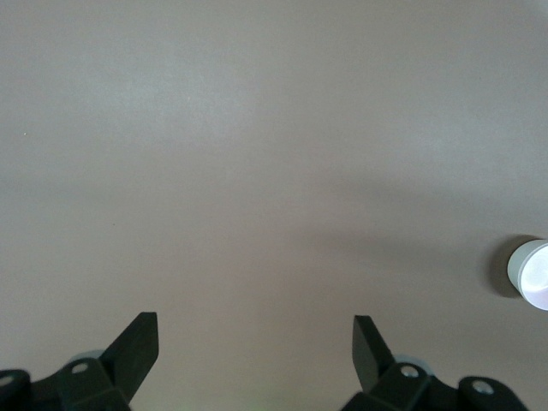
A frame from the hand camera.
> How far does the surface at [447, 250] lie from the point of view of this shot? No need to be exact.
59 cm, roughly.
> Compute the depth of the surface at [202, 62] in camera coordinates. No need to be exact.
I'd say 53 cm.
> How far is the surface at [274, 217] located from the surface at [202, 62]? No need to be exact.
Best guess: 28 cm.
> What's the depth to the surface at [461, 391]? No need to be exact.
10 cm.
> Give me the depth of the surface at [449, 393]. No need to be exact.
The depth is 10 cm.
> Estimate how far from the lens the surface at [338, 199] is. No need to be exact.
Estimated at 57 cm.
